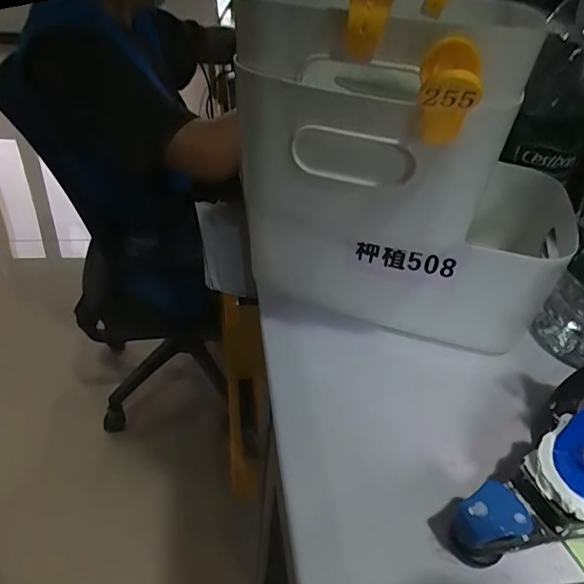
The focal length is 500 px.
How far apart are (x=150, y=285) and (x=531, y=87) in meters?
0.78

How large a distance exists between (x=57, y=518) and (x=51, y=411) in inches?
10.35

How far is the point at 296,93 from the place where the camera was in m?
0.31

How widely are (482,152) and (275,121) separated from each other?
13.7 cm

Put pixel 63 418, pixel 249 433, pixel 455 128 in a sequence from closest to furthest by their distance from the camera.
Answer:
pixel 455 128, pixel 249 433, pixel 63 418

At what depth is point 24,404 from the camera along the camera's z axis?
1260 mm

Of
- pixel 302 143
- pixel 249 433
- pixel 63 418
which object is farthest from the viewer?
pixel 63 418

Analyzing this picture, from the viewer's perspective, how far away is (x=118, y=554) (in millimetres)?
1259

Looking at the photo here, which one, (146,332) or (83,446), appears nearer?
(146,332)

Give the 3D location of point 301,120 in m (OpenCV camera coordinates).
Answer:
(0.006, -0.111, 0.324)

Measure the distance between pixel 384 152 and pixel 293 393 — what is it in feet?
0.79

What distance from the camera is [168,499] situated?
1328mm

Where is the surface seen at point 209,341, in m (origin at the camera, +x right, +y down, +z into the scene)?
(-0.228, 0.137, 1.391)

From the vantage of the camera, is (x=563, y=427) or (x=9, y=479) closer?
(x=563, y=427)

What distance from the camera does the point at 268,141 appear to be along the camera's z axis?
1.160 feet

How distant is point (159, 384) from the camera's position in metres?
1.37

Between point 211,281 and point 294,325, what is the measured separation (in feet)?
0.51

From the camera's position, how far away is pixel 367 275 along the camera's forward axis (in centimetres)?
45.5

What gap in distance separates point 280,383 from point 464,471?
0.17 m

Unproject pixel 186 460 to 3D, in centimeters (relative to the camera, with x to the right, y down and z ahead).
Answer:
(-28.7, 45.8, 135.8)

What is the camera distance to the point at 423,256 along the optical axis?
41.6cm

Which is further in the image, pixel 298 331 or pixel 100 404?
pixel 100 404

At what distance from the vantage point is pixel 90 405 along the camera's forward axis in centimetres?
134.8
